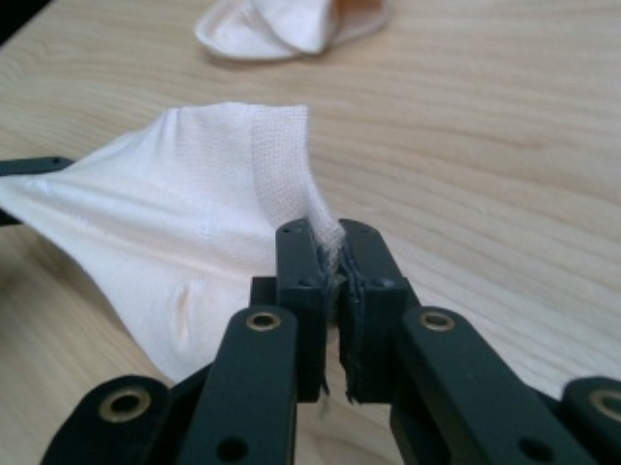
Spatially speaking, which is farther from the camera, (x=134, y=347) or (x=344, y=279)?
(x=134, y=347)

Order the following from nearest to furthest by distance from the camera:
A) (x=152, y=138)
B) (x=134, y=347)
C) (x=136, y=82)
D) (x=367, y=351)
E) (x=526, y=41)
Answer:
(x=367, y=351) → (x=152, y=138) → (x=134, y=347) → (x=526, y=41) → (x=136, y=82)

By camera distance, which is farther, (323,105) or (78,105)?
(78,105)

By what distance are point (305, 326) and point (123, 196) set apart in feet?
0.296

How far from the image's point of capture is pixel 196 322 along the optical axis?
11.2 centimetres

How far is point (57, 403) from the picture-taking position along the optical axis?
16.3 cm

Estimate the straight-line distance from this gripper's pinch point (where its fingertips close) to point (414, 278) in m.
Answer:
0.048

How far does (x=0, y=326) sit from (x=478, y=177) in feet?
0.733

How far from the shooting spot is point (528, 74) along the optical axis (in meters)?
0.177

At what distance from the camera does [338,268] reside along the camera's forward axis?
0.089 m

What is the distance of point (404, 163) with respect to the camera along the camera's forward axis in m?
0.173

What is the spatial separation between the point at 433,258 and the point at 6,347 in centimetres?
19.1

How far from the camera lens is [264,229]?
0.109 meters

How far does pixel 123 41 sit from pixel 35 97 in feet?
0.260

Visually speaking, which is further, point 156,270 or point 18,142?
point 18,142

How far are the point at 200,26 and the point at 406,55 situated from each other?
132 mm

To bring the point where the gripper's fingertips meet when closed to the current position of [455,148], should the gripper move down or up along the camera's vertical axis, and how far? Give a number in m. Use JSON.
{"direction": "up", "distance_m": 0.040}

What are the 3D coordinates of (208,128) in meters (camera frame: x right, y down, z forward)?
(-0.032, -0.032, 0.129)

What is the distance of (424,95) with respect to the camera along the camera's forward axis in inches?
7.44

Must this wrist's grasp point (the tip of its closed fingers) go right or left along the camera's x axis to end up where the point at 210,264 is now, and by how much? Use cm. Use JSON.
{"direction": "left", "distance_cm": 3.1}

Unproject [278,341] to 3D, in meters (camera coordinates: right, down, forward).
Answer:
(-0.005, 0.017, 0.065)

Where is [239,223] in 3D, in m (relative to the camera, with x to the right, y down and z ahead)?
(-0.019, -0.002, 0.112)

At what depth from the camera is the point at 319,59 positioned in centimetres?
22.6

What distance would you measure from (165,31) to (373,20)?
158 mm

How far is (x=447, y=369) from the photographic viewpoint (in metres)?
0.060

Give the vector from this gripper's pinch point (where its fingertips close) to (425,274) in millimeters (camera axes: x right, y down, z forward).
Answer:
(36, 8, 33)

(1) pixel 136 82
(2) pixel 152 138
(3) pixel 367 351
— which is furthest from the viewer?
(1) pixel 136 82
